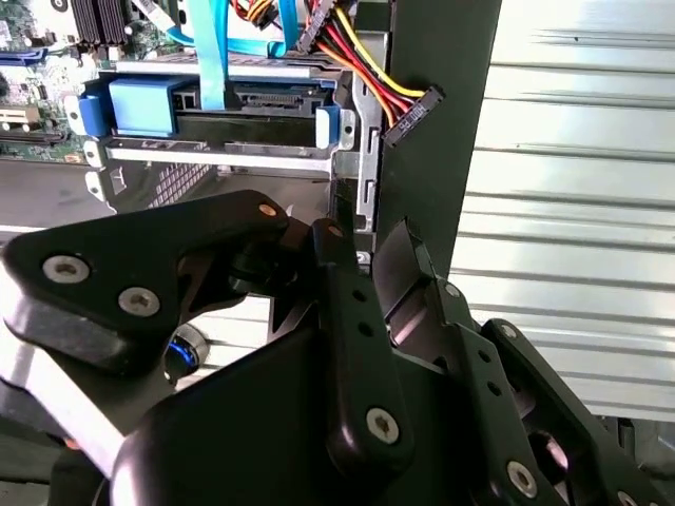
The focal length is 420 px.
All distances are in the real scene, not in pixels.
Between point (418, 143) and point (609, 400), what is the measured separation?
1.478 ft

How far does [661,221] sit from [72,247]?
0.426 meters

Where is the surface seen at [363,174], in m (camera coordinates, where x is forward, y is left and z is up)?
(0.177, -0.012, 0.033)

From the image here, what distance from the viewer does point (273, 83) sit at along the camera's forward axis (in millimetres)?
184

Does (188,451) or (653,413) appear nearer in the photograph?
(188,451)

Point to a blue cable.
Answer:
(215, 54)

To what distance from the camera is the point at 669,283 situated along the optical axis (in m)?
0.379

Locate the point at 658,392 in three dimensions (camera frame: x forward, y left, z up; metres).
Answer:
(0.446, -0.349, -0.153)

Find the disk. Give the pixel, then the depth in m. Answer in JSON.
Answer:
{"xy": [265, 100], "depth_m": 0.182}

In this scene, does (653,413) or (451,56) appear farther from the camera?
(653,413)

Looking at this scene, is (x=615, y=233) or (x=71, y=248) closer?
(x=71, y=248)

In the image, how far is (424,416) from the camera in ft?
0.259

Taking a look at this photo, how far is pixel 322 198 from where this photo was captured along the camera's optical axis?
0.316m

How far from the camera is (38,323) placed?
6.3 centimetres

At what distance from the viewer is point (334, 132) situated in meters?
0.178

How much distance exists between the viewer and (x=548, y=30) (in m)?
0.288

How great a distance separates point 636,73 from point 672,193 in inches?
4.25

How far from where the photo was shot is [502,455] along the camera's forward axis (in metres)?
0.070

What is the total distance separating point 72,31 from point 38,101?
6.9 centimetres
